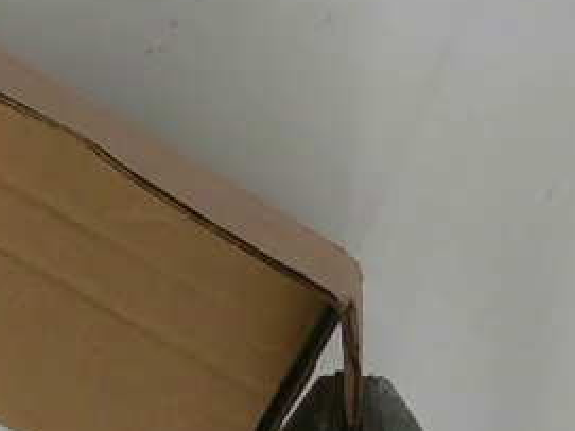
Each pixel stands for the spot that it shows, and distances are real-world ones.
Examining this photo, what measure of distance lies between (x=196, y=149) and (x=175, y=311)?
19.6 centimetres

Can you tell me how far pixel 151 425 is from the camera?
0.16 meters

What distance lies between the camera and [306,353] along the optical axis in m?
0.16

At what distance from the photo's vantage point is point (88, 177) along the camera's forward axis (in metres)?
0.17

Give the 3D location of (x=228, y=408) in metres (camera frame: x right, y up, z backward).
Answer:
(-0.012, -0.038, -0.162)

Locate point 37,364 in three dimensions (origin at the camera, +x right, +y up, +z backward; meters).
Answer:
(-0.049, -0.029, -0.164)

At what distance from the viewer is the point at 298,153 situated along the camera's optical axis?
0.35 m

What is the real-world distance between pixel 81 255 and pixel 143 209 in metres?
0.01

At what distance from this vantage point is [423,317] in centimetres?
34.2

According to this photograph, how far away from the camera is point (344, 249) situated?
34.7 centimetres

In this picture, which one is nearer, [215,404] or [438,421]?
[215,404]

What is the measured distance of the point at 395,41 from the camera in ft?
1.18

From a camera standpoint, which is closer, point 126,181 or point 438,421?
point 126,181

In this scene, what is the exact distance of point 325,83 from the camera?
0.36m

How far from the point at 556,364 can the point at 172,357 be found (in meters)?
0.22

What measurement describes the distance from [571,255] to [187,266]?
22.9cm

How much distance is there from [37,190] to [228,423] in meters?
0.06

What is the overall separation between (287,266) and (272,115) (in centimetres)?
19.9

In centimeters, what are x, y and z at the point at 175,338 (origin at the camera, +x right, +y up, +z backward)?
(-2.2, -2.4, -16.4)

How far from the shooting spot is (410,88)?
356 millimetres
